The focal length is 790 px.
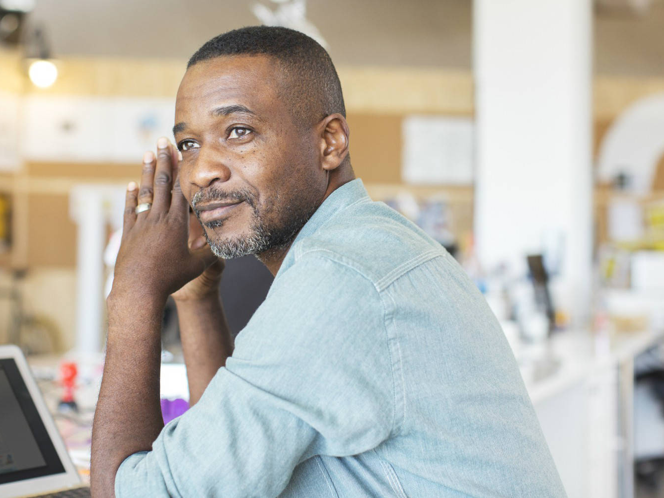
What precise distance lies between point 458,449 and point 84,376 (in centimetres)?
165

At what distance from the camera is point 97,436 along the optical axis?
0.82 metres

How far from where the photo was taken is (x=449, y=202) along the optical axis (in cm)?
727

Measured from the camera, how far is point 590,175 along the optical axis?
4.45m

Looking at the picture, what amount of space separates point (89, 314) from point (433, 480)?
3.95 meters

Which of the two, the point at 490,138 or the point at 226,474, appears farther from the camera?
the point at 490,138

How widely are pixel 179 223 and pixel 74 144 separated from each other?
6.78 metres

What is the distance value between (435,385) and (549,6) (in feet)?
13.7

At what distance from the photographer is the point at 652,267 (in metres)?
5.02

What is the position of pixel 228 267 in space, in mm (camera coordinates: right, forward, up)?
(-224, 1689, -40)

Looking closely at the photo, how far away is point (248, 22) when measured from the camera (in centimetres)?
501

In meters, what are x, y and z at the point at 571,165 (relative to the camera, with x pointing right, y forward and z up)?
(1.32, 4.36, 0.46)

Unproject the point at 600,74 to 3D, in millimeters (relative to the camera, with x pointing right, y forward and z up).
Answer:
(2549, 7521, 1662)

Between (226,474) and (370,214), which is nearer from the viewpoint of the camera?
(226,474)

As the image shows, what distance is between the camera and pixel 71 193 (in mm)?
7304

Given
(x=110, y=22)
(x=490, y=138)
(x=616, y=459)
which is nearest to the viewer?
(x=616, y=459)

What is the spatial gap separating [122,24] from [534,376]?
581cm

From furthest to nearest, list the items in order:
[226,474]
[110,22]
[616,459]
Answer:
[110,22] > [616,459] > [226,474]

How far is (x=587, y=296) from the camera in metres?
4.46

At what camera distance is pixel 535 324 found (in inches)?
124

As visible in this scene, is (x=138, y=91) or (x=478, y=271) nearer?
(x=478, y=271)

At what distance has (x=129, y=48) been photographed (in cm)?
709

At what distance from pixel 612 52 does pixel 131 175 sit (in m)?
4.61
